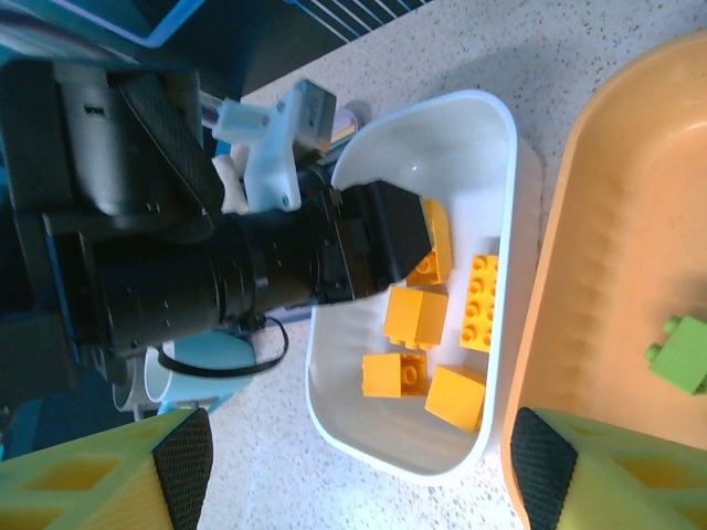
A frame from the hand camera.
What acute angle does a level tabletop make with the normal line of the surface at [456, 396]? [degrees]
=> 88 deg.
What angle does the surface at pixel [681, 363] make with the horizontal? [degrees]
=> 2 deg.
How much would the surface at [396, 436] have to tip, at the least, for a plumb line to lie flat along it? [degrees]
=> 14 deg.
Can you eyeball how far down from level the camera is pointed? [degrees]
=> 42 deg.
